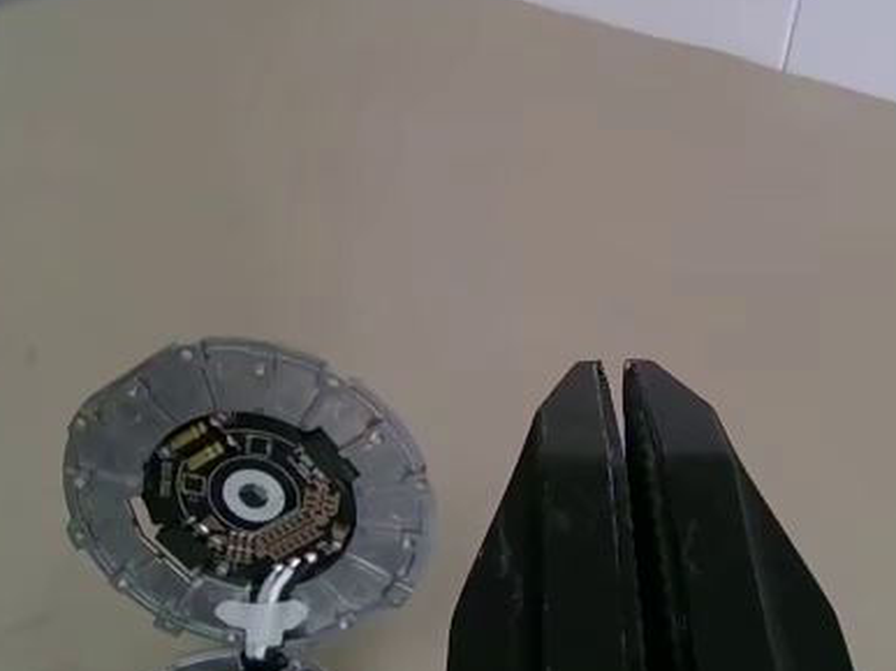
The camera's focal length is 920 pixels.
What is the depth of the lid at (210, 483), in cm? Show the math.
Actual size ~ 8.9 cm
Opposite edges: (68, 442), (428, 548)
Apparent size = sqrt((428 - 68)**2 + (548 - 442)**2) = 375 px
Depth = focal length * actual size / apparent size = 920 * 8.9 / 375 = 21.8 cm
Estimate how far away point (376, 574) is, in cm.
22.7
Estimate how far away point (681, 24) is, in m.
0.608
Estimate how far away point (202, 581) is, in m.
0.229
